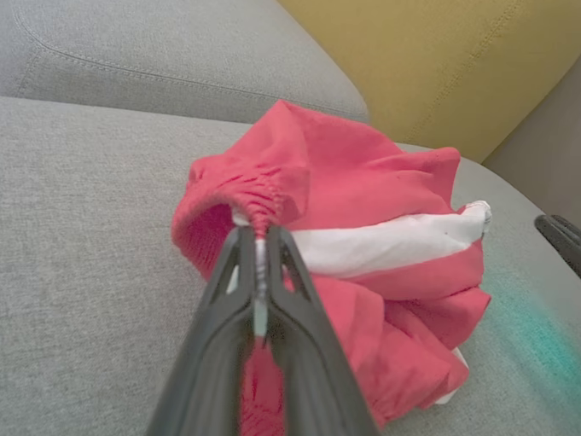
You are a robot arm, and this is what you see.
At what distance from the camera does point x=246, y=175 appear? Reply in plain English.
Maybe 12.0cm.
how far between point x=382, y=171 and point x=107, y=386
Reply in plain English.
Roughly 20.9cm in a straight line.
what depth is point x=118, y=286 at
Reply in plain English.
Approximately 19.0cm.
